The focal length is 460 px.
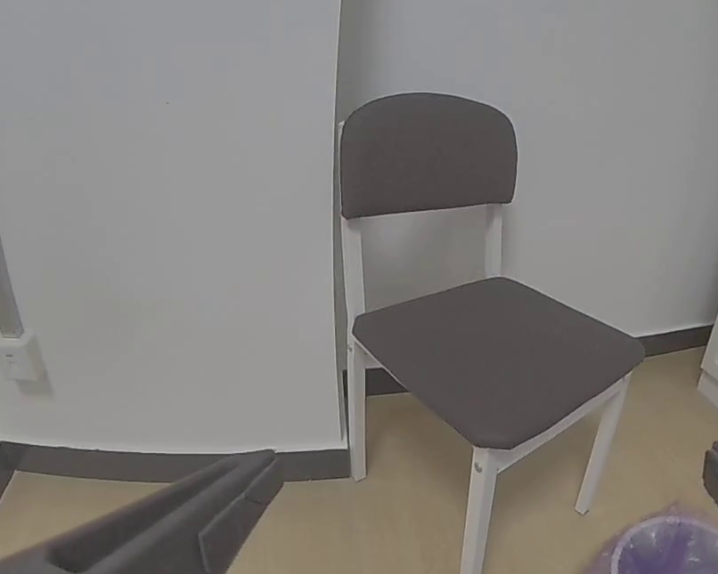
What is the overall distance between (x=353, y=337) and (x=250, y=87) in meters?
0.445

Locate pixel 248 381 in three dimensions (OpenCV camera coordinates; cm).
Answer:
(-21.1, 17.9, 89.5)

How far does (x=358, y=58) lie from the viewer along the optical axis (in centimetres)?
91.1

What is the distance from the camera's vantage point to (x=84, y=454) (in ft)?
3.125

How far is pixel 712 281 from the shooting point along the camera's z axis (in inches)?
48.43

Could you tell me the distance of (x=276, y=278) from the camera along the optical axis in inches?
31.99

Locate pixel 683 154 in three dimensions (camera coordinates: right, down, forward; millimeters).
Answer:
(892, -362, 1035)

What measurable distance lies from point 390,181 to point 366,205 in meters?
0.056

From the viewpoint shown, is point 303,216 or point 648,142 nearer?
point 303,216

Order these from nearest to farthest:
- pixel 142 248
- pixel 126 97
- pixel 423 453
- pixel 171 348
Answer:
pixel 126 97, pixel 142 248, pixel 171 348, pixel 423 453

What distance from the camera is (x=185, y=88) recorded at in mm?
675

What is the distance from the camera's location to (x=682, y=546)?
55.2 centimetres

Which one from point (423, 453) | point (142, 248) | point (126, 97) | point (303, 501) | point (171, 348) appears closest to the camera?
point (126, 97)

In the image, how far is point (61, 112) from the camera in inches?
26.64

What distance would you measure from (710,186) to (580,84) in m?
0.568

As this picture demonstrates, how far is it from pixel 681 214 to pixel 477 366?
94.3 centimetres

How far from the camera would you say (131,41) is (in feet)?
2.093

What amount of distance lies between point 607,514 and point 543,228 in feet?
2.317

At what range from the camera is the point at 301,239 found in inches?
30.94

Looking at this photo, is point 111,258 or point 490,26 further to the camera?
point 490,26

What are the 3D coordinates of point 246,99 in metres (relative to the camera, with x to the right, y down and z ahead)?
(-0.183, -0.282, 0.685)

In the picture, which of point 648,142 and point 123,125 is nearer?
point 123,125

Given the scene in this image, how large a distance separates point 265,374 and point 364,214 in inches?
14.40
